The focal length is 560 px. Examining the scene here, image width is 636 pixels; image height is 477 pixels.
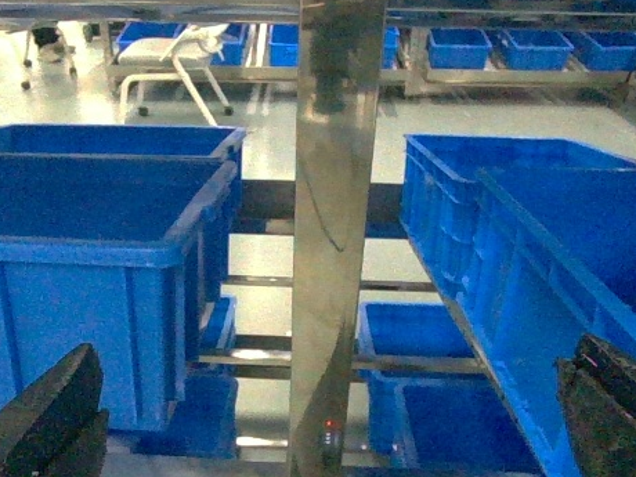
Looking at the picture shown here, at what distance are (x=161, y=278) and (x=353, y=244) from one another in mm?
178

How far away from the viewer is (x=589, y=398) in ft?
0.321

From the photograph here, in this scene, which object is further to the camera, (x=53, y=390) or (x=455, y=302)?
(x=455, y=302)

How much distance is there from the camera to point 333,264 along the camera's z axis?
0.302 meters

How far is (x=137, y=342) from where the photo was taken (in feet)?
1.410

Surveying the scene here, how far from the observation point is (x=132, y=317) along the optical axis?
0.416 m

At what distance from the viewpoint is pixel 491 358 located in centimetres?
55.9

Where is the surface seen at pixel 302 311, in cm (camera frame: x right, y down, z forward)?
(-0.9, 4.1, 31.8)

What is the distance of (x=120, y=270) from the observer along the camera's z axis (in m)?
0.398

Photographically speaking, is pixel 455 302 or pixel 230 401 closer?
pixel 455 302

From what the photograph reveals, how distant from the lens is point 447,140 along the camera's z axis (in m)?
1.080

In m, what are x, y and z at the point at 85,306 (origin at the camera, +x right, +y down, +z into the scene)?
(-0.174, 0.051, 0.411)

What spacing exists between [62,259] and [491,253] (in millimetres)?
408

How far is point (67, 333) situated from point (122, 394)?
0.067 m

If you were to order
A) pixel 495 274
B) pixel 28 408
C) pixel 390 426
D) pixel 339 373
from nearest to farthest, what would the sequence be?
pixel 28 408, pixel 339 373, pixel 495 274, pixel 390 426

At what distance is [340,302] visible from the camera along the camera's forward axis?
0.314m

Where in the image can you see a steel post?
(338,170)

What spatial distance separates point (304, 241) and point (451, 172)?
0.474 meters
